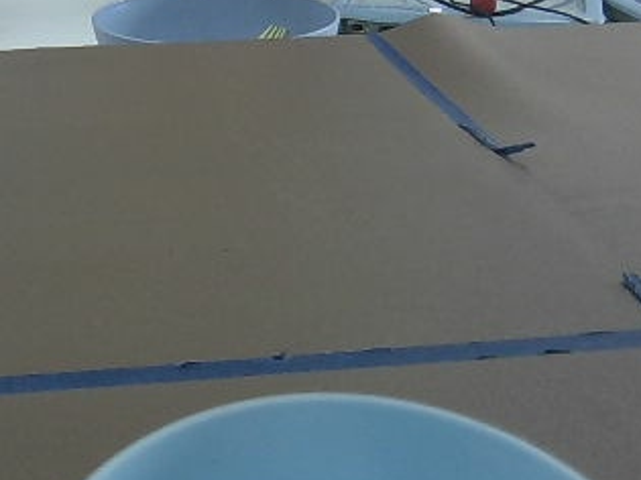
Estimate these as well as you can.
<question>For the point at [348, 261] and the point at [540, 112], whose distance to the camera is larger? Answer in a sentence.</question>
<answer>Comparing the point at [540, 112] and the point at [348, 261], the more distant object is the point at [540, 112].</answer>
